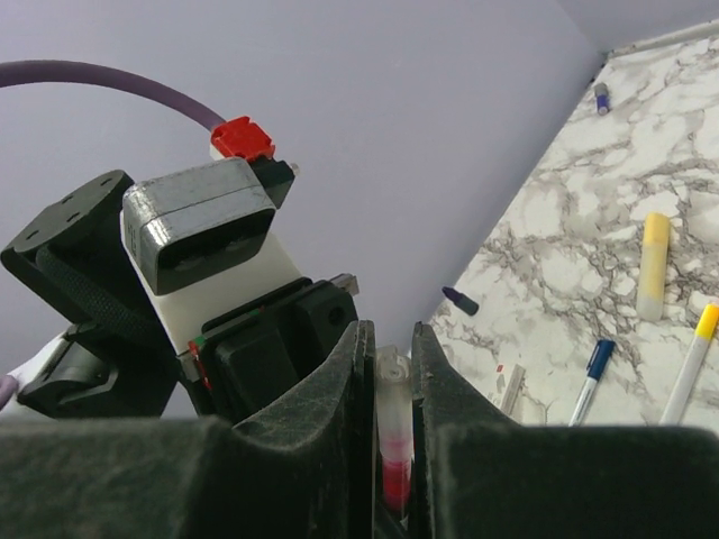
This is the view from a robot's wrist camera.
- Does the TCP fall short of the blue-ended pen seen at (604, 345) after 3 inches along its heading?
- Yes.
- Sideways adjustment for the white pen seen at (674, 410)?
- 8.3 inches to the right.
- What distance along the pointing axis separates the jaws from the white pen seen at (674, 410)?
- 3.1 inches.
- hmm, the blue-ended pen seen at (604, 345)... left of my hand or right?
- Right.
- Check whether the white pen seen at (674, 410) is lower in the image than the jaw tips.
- Yes.
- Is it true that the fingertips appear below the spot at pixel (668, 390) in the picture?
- No.
